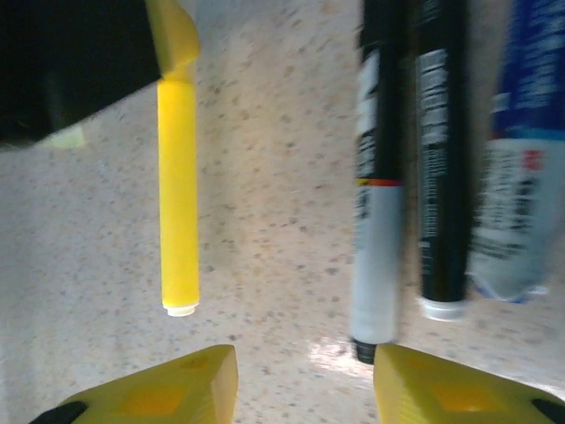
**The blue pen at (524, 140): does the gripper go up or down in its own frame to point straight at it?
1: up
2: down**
1

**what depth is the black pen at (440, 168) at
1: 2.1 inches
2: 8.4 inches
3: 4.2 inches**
3

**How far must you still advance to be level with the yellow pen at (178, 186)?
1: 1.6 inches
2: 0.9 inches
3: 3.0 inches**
3

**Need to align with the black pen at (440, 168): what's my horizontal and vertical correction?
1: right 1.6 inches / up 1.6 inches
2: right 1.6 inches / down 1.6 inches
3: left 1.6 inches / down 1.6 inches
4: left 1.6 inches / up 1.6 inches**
1

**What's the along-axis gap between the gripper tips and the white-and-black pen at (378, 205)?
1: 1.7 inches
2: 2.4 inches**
1

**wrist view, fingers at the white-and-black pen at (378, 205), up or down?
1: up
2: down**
1

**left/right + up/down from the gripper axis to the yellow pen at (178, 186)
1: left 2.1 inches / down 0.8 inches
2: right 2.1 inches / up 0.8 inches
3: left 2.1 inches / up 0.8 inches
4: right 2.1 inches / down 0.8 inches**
3

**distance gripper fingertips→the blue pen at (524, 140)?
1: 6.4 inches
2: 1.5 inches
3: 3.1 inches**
3

